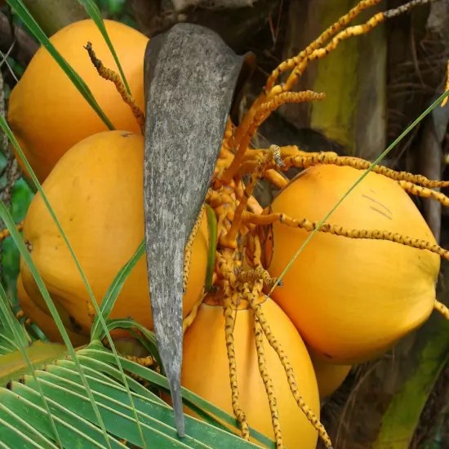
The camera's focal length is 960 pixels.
Camera-to-yellow-orange fruit at (x=99, y=232) range in millimetres?
873 mm or so.

depth of the point at (x=412, y=300) relative to the grey dried sheath at (x=180, y=167), how much more
(Unit: millimetres)
About 150 mm further away.

Length of the straight line joining the yellow-orange fruit at (x=99, y=232) and the coconut stem at (x=233, y=366) in millimetres?
Looks like 174 mm.

Taking depth into account, what's the distance between the point at (x=412, y=300) and the grey dried sheath at (x=180, y=167) in millimetres?
About 304 mm.

How far away from the viewer does the coconut stem at (x=233, y=366) sit in millimetres?
Looks like 877 mm.

Give me the depth of the point at (x=372, y=250). (Unit: millimetres)
Its depth is about 954 mm.

How far away does the point at (x=122, y=42) sit from the point where this was shot in millimetres?
Somewhere near 1031 mm.

